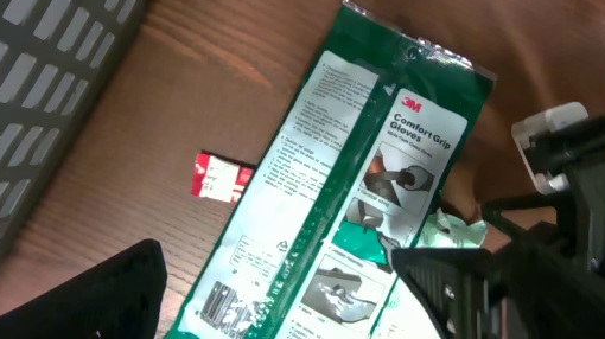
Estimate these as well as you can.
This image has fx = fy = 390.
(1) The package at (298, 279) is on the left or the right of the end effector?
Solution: left
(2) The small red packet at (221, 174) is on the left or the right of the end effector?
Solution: left
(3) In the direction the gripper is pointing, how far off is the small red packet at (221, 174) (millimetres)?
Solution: about 189 millimetres
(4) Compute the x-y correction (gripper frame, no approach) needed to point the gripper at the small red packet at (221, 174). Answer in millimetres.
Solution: 92 millimetres to the left; 98 millimetres down
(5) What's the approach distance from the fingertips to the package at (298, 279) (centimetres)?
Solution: about 14 centimetres
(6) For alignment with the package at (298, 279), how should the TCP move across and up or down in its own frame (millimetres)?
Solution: 28 millimetres to the left; 155 millimetres down
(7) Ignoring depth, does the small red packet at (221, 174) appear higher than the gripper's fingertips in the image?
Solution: yes
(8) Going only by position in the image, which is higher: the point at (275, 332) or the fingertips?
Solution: the fingertips
